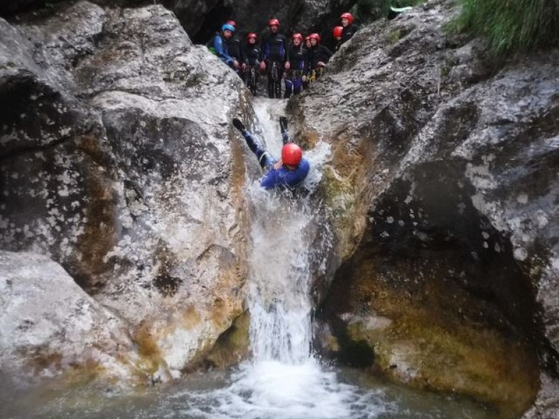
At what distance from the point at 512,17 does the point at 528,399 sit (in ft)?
14.3

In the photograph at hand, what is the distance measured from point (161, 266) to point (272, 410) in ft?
7.57

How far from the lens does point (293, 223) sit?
7.20m

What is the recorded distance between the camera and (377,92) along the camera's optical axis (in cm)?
774

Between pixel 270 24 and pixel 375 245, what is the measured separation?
9360 mm

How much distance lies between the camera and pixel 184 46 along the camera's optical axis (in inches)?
342

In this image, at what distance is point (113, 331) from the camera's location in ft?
17.2

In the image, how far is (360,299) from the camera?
19.8ft

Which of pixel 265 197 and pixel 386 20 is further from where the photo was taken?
pixel 386 20

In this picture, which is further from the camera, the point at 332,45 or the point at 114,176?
the point at 332,45

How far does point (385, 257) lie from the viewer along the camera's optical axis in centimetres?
596

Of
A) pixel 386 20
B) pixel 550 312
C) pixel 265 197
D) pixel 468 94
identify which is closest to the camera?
pixel 550 312

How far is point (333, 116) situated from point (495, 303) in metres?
4.28

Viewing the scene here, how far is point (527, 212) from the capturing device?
15.4 ft

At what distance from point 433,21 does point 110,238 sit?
6.35 meters

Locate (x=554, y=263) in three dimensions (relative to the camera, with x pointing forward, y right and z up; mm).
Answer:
(4363, 2530, -498)

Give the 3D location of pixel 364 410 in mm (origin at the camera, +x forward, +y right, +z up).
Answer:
(4945, 885, -2095)

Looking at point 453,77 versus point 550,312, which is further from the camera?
point 453,77

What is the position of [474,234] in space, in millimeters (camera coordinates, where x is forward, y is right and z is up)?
(5180, 2126, -271)

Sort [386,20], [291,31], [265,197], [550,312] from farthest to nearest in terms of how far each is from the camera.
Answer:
[291,31] > [386,20] > [265,197] > [550,312]

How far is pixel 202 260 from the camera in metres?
6.24

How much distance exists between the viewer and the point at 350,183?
7.11m

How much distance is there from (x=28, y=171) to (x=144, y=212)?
4.89 ft
